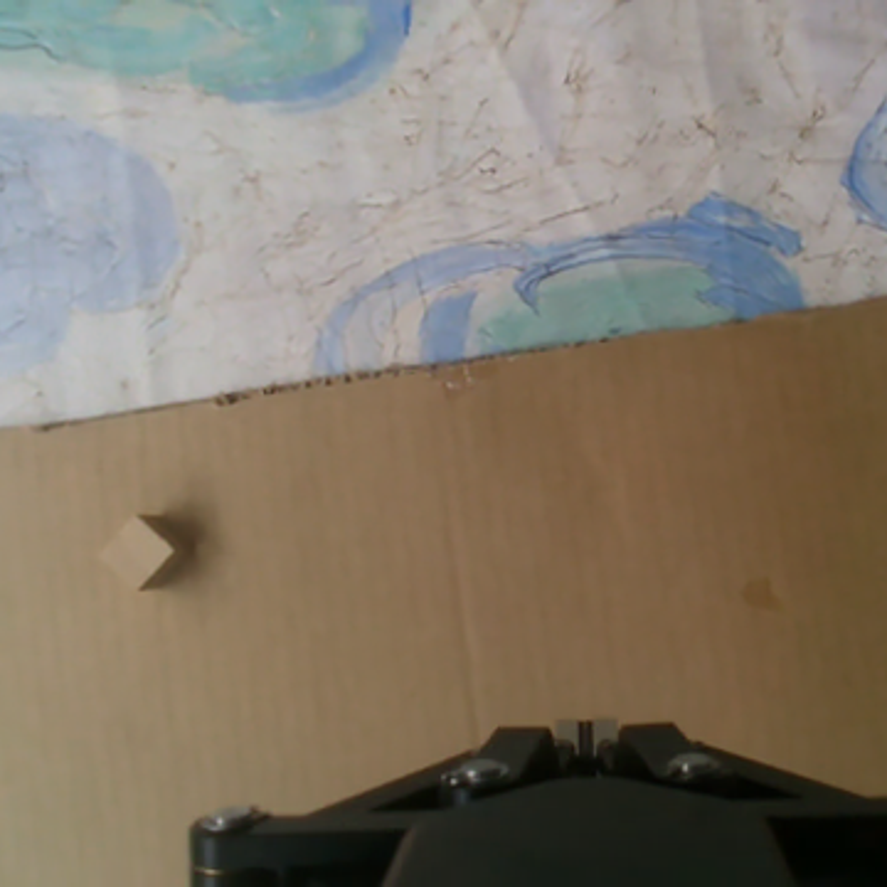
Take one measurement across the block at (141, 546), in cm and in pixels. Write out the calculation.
True span ≈ 2.4 cm
Edges: (121, 526), (170, 574)
Span in pixels = √((170 − 121)² + (574 − 526)²) = 69 px
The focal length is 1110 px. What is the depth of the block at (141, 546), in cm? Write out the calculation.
Depth = focal length × true span / span in pixels = 1110 × 2.4 / 69 = 38.6 cm
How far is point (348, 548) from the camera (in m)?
0.421
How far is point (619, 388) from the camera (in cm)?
42.3
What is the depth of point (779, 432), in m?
0.422
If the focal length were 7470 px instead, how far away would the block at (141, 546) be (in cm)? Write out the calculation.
Depth = focal length × true span / span in pixels = 7470 × 2.4 / 69 = 259.8 cm
